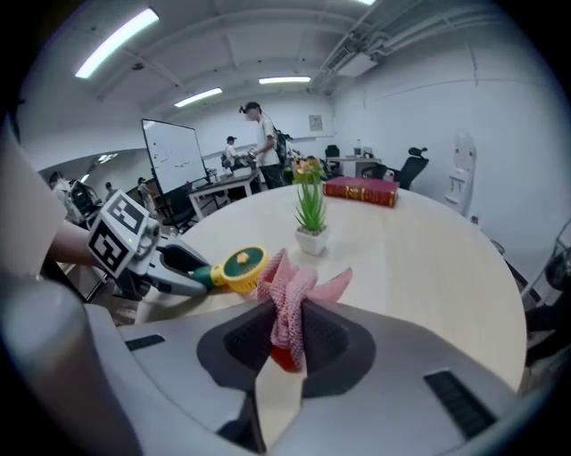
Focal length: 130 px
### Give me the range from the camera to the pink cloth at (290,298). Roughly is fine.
0.1 m

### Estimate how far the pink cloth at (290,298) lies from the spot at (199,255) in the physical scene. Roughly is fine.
0.2 m

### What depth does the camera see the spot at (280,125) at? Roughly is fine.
3.7 m

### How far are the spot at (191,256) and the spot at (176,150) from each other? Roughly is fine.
2.2 m

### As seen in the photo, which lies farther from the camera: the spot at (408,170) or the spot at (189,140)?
the spot at (189,140)

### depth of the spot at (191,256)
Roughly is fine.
0.2 m

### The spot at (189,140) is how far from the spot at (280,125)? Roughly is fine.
3.1 m

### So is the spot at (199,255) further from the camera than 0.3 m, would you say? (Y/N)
N

